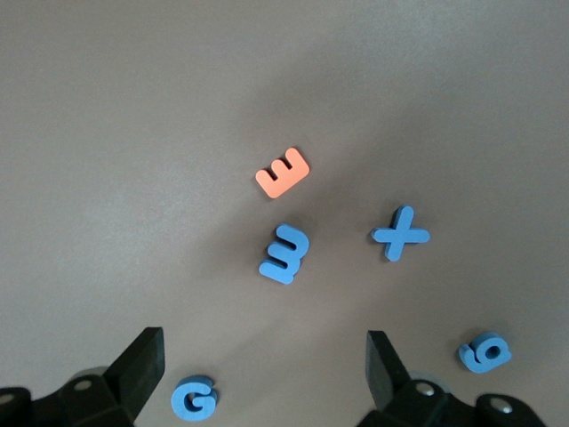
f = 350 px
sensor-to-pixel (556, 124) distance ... 230 mm
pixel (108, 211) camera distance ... 227 mm
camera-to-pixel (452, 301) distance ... 250 mm
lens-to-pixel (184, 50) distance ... 212 mm
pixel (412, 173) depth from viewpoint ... 232 mm
